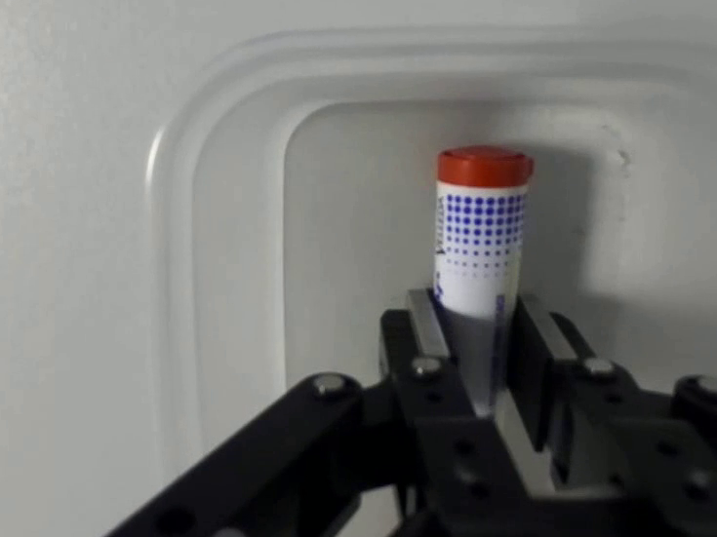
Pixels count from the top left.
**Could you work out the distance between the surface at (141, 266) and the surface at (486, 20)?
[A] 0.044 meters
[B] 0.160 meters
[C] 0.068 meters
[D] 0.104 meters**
D

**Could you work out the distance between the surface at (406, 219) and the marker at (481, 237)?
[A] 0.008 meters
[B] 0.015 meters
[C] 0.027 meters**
C

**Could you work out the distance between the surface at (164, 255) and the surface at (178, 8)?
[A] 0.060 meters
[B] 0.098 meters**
A

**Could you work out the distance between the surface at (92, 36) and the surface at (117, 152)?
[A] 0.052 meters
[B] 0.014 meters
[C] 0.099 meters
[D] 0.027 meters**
D

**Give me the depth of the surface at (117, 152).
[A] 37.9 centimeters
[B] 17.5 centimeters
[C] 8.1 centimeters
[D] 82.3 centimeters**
B

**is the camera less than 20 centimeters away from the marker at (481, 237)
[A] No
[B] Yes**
B

